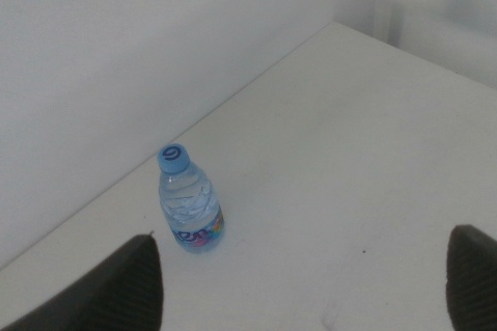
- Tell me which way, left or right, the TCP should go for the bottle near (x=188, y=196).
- Hmm, left.
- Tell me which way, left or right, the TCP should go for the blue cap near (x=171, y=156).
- Hmm, left.
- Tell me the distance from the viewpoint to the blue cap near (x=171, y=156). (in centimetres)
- Around 49.3 centimeters.
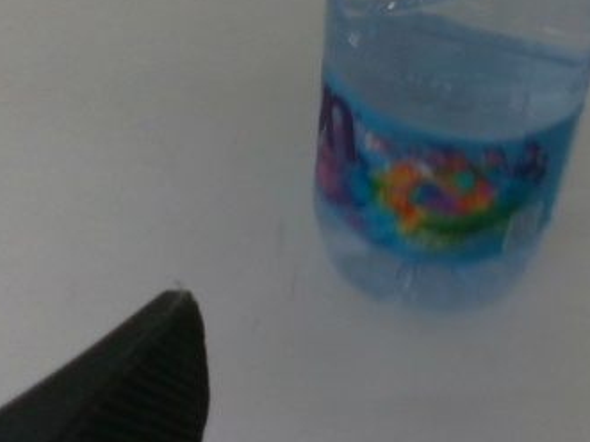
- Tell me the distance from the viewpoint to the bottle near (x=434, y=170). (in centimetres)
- Around 17.5 centimeters.
